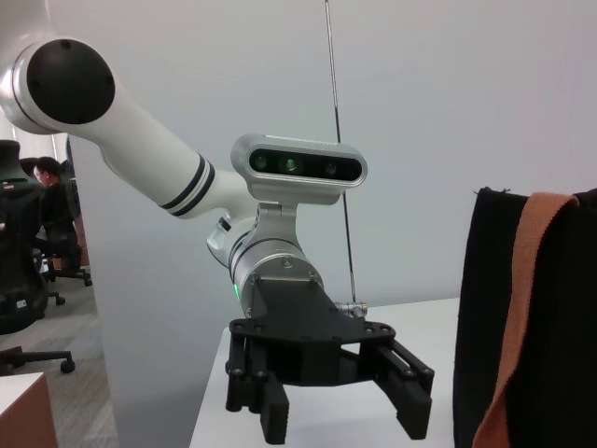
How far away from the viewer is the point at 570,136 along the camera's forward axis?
31.81 inches

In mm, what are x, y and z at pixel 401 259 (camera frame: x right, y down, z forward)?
(142, 51, 831)

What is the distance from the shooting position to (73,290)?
150.13 inches

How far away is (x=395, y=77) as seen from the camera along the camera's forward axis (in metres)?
0.792

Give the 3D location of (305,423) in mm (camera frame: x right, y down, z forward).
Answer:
(1, 176, 504)

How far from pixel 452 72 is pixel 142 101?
0.434m

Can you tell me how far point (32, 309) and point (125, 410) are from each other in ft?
5.915

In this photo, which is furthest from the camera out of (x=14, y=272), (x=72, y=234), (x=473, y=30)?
(x=72, y=234)

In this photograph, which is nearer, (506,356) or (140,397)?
(506,356)

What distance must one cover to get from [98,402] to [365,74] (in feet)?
5.977

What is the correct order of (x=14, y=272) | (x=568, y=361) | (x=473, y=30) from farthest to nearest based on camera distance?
1. (x=14, y=272)
2. (x=473, y=30)
3. (x=568, y=361)

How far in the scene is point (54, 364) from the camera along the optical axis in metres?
2.580

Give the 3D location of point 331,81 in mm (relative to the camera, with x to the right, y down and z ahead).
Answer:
(37, -201, 791)

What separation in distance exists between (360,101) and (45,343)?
2592 millimetres

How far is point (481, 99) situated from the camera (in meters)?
0.799

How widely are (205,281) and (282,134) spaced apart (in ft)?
0.792

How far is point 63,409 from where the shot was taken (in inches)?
83.16

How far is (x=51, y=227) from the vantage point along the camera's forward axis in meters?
3.521

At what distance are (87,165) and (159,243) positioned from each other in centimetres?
14.7

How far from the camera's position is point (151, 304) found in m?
0.837

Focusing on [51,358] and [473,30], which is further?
[51,358]

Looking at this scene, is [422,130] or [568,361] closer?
[568,361]

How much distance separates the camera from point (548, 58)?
2.596 feet
